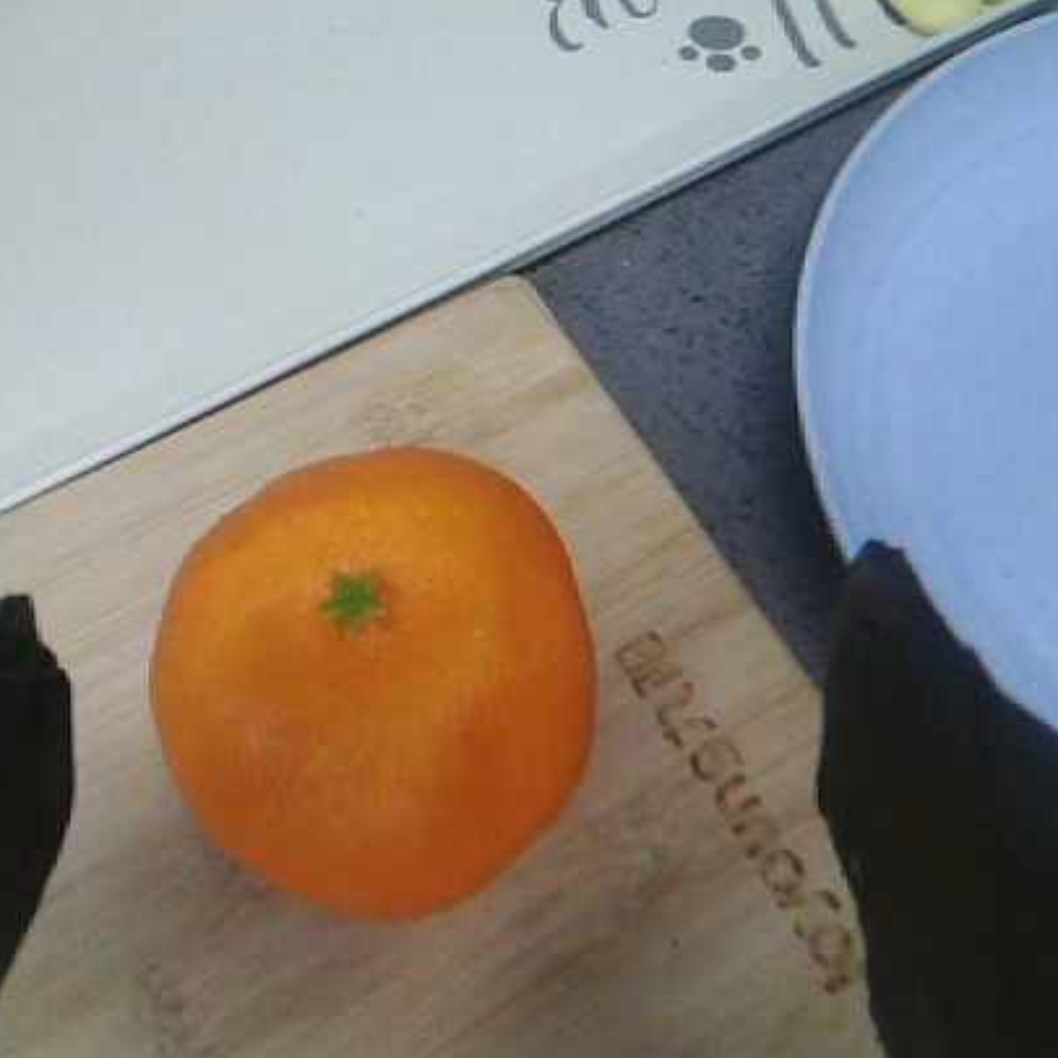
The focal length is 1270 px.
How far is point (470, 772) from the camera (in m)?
0.186
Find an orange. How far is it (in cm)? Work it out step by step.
Pixel: (373, 668)
Edge pixels: (319, 462), (431, 910)
Apparent span = √((431 - 319)² + (910 - 462)²) = 462 px
Physical span ≈ 7.1 cm
Distance from the camera = focal length × physical span / apparent span = 1270 × 7.1 / 462 = 19.5 cm
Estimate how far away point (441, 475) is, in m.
0.206
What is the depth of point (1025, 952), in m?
0.084
